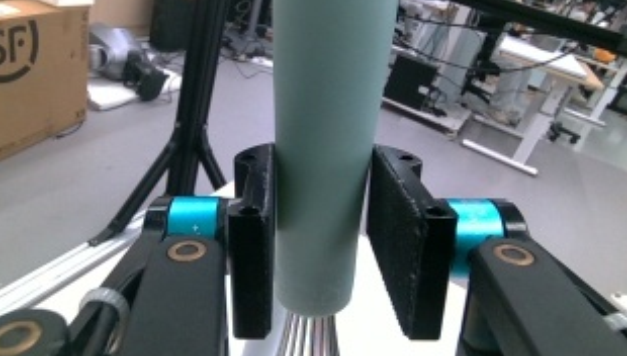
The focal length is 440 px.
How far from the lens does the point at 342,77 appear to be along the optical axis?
8.6 cm

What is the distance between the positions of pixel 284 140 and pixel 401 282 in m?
0.04

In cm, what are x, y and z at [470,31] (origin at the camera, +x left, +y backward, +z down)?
(-116.5, -332.7, -109.9)

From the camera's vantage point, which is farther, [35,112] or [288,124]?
[35,112]

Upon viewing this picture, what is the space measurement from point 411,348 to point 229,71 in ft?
9.27

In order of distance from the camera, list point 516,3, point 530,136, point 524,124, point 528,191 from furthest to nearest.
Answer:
point 524,124 > point 530,136 > point 528,191 > point 516,3

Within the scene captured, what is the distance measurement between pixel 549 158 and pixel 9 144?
3.40 m

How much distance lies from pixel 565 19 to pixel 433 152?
1865 mm

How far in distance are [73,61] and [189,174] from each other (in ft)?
2.65

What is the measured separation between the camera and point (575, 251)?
7.306ft

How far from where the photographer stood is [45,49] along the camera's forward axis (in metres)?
1.57

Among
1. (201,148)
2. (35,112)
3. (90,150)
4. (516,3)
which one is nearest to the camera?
(516,3)

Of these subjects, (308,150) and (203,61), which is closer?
(308,150)

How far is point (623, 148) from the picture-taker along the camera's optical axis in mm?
4236

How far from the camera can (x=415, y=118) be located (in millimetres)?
3243

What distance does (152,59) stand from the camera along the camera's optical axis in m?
2.61

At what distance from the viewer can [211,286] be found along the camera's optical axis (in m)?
0.06

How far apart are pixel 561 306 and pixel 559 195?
10.178 feet

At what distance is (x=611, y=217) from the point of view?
2728 millimetres

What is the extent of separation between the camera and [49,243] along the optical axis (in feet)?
4.31

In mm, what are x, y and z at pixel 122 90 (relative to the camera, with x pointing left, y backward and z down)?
(1026, -2268, -472)

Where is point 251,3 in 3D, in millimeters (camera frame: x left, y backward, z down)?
(509, -3518, -1435)

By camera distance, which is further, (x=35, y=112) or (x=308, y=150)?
(x=35, y=112)
